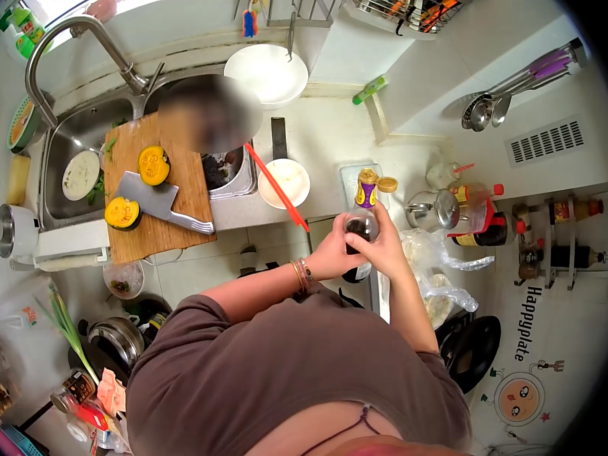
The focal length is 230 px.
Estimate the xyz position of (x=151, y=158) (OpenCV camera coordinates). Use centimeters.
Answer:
(-34.9, -16.3, 43.8)

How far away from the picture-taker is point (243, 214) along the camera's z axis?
542mm

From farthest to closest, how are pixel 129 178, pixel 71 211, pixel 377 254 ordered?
1. pixel 71 211
2. pixel 129 178
3. pixel 377 254

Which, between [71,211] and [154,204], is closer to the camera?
[154,204]

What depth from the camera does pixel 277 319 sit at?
25.2 cm

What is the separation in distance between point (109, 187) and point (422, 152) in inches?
37.04

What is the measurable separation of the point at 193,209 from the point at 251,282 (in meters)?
0.254

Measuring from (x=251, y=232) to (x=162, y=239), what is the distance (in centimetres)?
87.1

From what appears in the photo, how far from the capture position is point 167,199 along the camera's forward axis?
47.3cm

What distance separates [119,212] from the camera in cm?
40.2

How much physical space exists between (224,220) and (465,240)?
2.391ft

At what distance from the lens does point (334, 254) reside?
1.247ft

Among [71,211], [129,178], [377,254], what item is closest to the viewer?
[377,254]

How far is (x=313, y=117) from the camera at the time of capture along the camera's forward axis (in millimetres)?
599

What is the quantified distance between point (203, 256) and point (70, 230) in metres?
0.837

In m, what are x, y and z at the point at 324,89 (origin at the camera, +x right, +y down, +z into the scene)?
(0.068, -0.386, 0.572)

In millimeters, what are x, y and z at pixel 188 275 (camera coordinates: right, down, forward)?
(-658, 277, 1214)

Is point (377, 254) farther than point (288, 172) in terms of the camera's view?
No

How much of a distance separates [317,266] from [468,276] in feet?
2.551

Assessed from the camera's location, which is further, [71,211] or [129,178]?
[71,211]

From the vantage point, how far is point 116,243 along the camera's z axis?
0.436 metres

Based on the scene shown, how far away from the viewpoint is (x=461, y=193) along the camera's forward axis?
0.586 meters

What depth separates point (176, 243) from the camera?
476 millimetres
